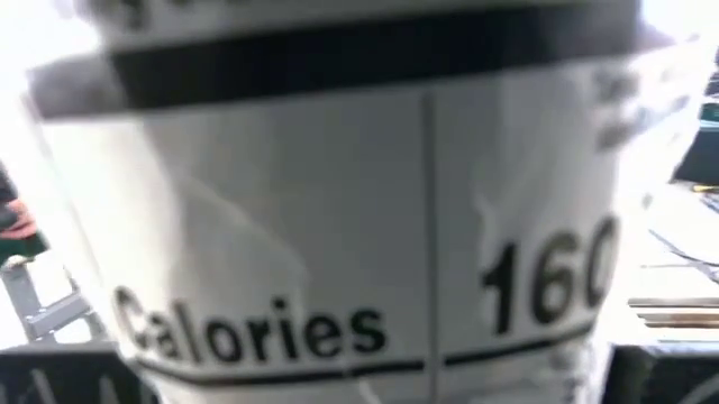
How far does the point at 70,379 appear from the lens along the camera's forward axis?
34 millimetres

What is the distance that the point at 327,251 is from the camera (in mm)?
47

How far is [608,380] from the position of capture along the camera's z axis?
44 mm

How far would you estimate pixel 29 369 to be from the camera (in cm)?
3.5

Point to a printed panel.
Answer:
(371, 226)

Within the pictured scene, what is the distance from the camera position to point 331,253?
0.048 metres

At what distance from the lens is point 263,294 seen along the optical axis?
0.163 feet
